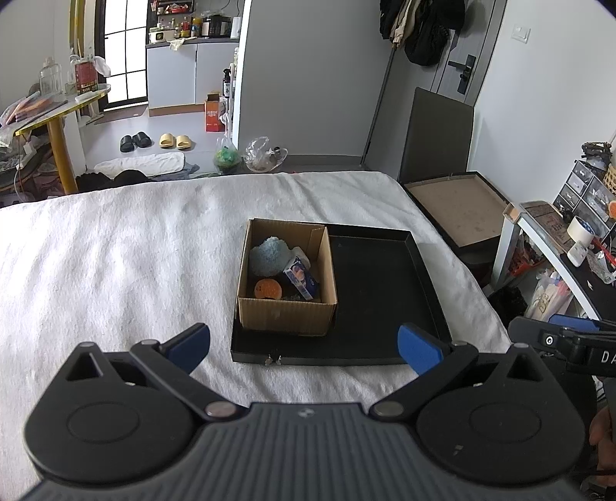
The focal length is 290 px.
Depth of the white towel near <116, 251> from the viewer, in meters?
around 0.561 meters
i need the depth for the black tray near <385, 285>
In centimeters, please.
around 59.6 centimeters
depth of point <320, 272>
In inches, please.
around 21.9 inches
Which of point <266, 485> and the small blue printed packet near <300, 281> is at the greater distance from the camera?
the small blue printed packet near <300, 281>
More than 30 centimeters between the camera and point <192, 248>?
yep
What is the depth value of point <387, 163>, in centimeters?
around 172.1 centimeters
